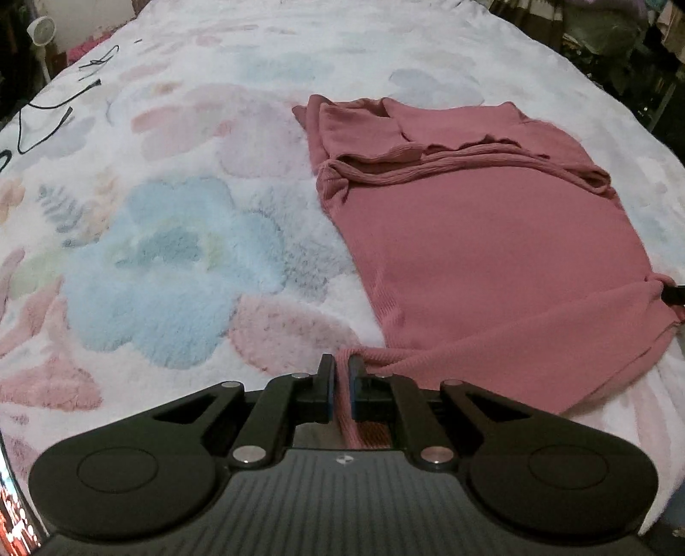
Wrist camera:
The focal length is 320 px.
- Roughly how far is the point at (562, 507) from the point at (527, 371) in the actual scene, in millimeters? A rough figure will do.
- 135 mm
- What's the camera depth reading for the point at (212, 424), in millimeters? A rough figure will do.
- 68 mm
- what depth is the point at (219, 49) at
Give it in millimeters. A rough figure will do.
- 465 mm
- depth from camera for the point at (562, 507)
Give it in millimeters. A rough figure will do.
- 36 mm
